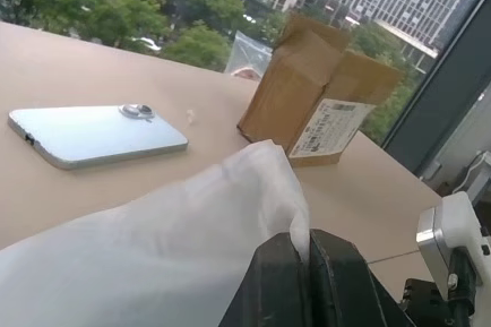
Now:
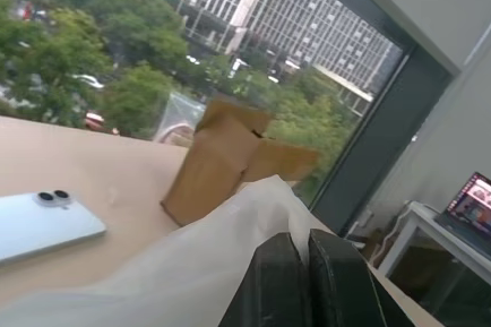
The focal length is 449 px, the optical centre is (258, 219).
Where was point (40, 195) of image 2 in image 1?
[125, 107]
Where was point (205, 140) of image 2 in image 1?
[284, 57]
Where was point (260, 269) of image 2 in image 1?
on the gripper
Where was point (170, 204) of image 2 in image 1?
[246, 127]
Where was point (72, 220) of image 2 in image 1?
[157, 131]
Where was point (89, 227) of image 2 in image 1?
[173, 139]
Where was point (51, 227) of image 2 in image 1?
[138, 136]
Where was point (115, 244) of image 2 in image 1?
[197, 157]
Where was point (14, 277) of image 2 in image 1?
[109, 174]
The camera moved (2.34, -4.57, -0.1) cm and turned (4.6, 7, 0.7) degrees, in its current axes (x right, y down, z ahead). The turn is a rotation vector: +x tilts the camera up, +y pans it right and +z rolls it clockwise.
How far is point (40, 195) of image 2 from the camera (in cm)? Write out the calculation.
Same point in image 1: (125, 107)
Lens distortion: small
With the camera's turn undone = (125, 107) rotated by (-4.6, -7, -0.7) degrees = (64, 143)
Disparity in y = 143 − 195 = -52 px
Pixels from centre = 143 − 219 = -76 px
Depth = (focal length × move down − pixels from centre × move ahead) ÷ disparity = (449 × (-4.57) − (-76) × (-0.1)) ÷ (-52) = (-2051.93 − 7.6) ÷ (-52) = -2059.53 ÷ (-52) = 39.6 cm
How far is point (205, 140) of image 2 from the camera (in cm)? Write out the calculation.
Same point in image 1: (284, 57)
Lens distortion: small
With the camera's turn undone = (284, 57) rotated by (-4.6, -7, -0.7) degrees = (227, 97)
Disparity in y = 97 − 140 = -43 px
Pixels from centre = 97 − 219 = -122 px
Depth = (focal length × move down − pixels from centre × move ahead) ÷ disparity = (449 × (-4.57) − (-122) × (-0.1)) ÷ (-43) = (-2051.93 − 12.2) ÷ (-43) = -2064.13 ÷ (-43) = 48.0 cm
